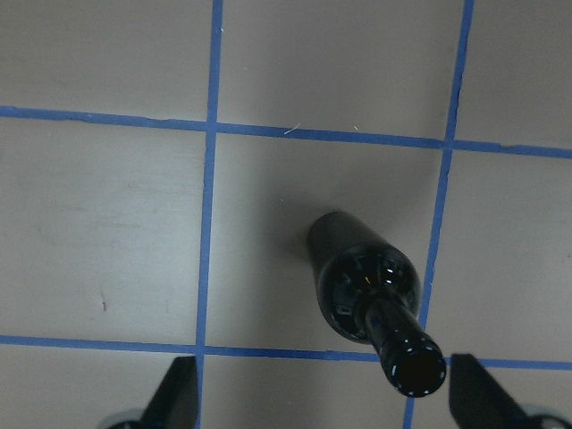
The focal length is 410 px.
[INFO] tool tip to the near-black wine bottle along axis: 10.8 centimeters.
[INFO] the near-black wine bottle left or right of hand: Right.
